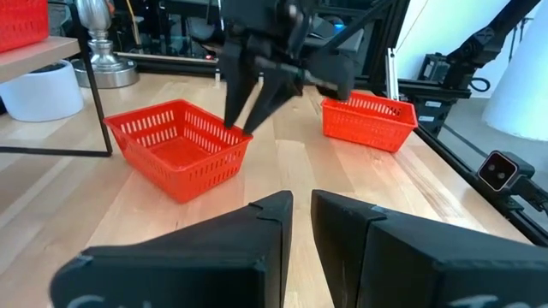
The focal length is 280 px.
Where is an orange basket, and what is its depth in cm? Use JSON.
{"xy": [177, 145], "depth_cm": 40.9}
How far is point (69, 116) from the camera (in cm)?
45.4
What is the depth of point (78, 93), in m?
0.468
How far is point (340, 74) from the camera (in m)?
0.247
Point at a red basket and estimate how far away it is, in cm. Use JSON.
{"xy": [26, 31], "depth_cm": 24.7}
